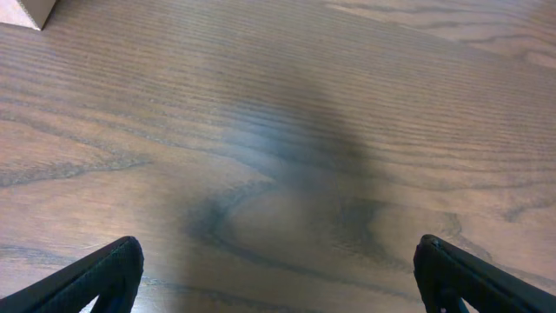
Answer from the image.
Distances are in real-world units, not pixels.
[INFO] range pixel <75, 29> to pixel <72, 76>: 40 mm
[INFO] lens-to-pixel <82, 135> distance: 172 mm
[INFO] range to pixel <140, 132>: 180 mm
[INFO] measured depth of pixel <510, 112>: 254 mm
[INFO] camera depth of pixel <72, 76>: 185 mm
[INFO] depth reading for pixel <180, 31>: 217 mm
